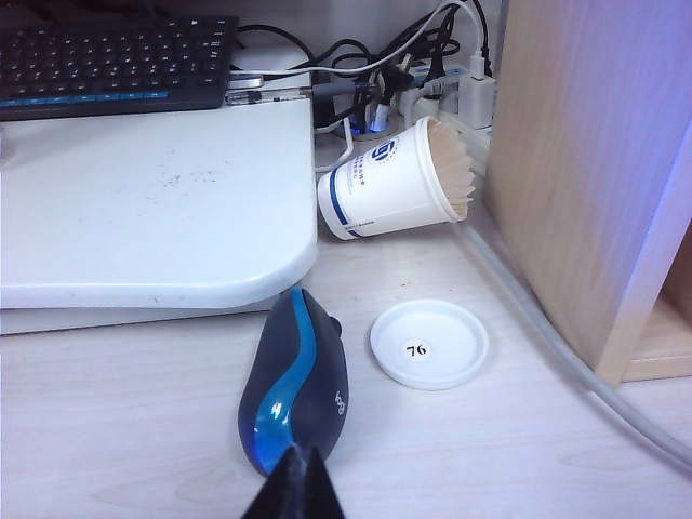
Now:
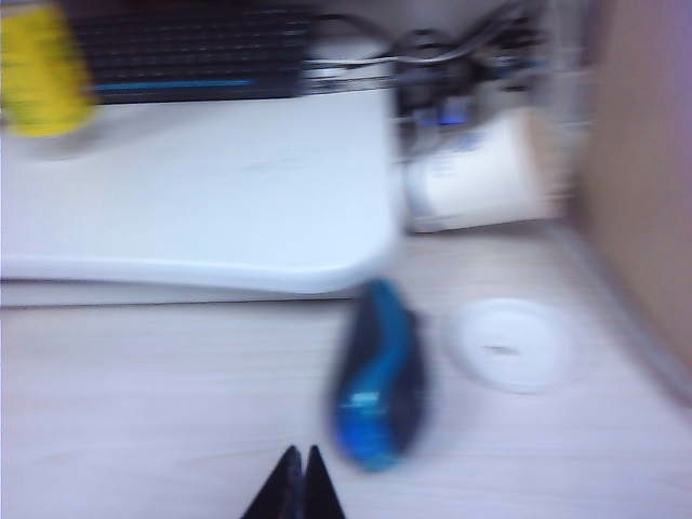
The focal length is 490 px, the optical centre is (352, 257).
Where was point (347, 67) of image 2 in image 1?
[269, 78]
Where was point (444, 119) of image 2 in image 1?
[367, 128]
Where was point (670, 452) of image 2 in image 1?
[571, 434]
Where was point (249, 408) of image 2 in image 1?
[169, 428]
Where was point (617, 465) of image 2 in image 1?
[523, 450]
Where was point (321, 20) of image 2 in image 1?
[244, 30]
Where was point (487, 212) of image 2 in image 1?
[401, 217]
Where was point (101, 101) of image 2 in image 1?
[11, 117]
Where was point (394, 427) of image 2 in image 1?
[307, 434]
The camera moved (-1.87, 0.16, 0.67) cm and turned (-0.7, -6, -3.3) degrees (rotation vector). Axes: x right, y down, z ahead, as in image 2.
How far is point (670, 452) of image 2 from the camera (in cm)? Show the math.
Match in image 1: (571, 434)
Lens distortion: small
Corrected for the turn = (571, 434) rotated by (0.7, 6, 3.3) degrees = (623, 451)
Parallax in x = 623 - 670 = -47 px
Pixels from centre = 623 - 352 = 271 px
Depth = (focal length × move right - pixels from centre × move ahead) / parallax = (490 × (-1.87) - 271 × 0.67) / (-47) = (-916.3 - 181.57) / (-47) = -1097.87 / (-47) = 23.4 cm
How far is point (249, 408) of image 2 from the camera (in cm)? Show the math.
Match in image 1: (169, 428)
Lens distortion: small
Corrected for the turn = (169, 428) rotated by (0.7, 6, 3.3) degrees = (217, 407)
Parallax in x = 217 - 249 = -32 px
Pixels from centre = 217 - 352 = -135 px
Depth = (focal length × move right - pixels from centre × move ahead) / parallax = (490 × (-1.87) - (-135) × 0.67) / (-32) = (-916.3 - (-90.45)) / (-32) = -825.85 / (-32) = 25.8 cm
